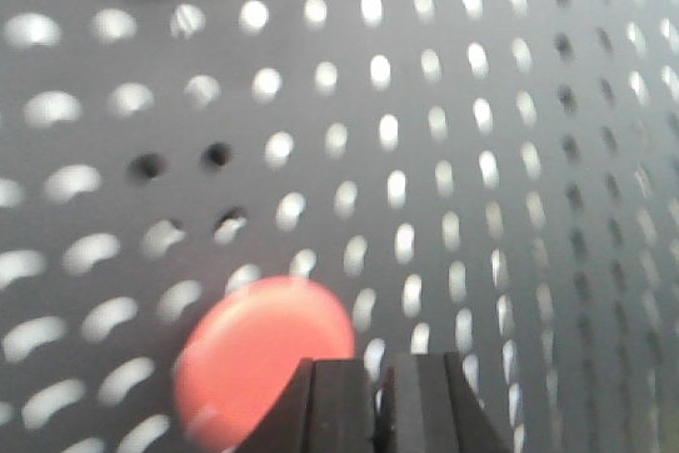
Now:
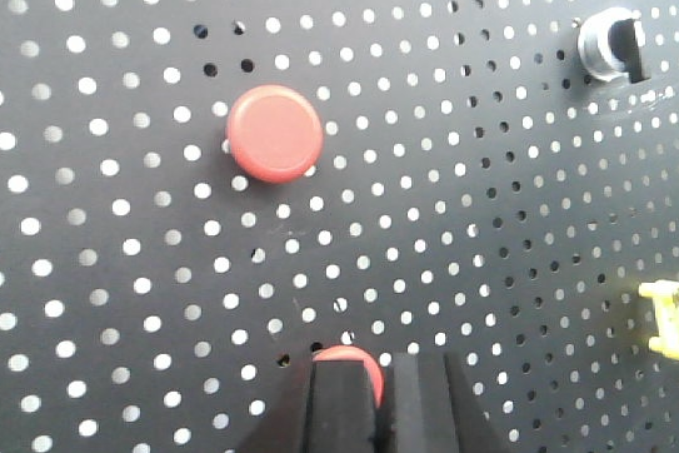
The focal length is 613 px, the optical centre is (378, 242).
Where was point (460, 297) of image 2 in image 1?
out of view
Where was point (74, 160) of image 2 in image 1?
out of view
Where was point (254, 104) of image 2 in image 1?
[243, 311]
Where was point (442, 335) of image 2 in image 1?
out of view
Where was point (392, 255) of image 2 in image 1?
hidden
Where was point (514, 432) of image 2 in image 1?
out of view
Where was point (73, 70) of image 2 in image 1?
out of view
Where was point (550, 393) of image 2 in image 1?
out of view
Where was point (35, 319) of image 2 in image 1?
out of view
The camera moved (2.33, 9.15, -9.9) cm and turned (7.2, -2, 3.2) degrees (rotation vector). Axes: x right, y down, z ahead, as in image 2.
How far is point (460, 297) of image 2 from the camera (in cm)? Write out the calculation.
In image 1: out of view, so can't triangulate
Depth by eye ≈ 31.9 cm
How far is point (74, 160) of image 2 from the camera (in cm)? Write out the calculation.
In image 1: out of view, so can't triangulate
Depth by eye ≈ 24.0 cm
